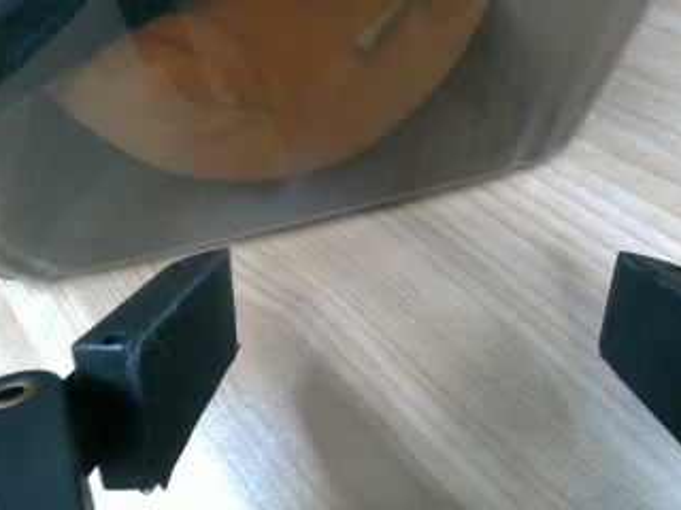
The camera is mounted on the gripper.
Find the real distance, not the image one, between pixel column 501, row 251 and pixel column 571, row 370. Measure in millimetres. Reply in plain English.
The estimated distance from pixel column 571, row 370 to pixel column 501, row 251 is 37 mm.

Please compare pixel column 203, row 334 and pixel column 109, row 219 and say which is nearer to the camera. Reply in plain English.
In the comparison between pixel column 203, row 334 and pixel column 109, row 219, the closer to the camera is pixel column 203, row 334.

What's the distance from my viewpoint to pixel column 254, row 321 (millimetres)? Reply in plain English.
Relative to the camera, pixel column 254, row 321 sits at a depth of 132 mm.

Taking 70 mm as the threshold, is pixel column 501, row 251 beyond it from the camera?
Yes.

Check whether the distance from the camera to pixel column 571, row 370 exceeds 250 mm.
No.

the camera and pixel column 213, row 411 more than 200 mm apart?
No.

How much distance separates the camera from pixel column 271, row 315 (millimetres)? Reply in plain English.
Relative to the camera, pixel column 271, row 315 sits at a depth of 132 mm.

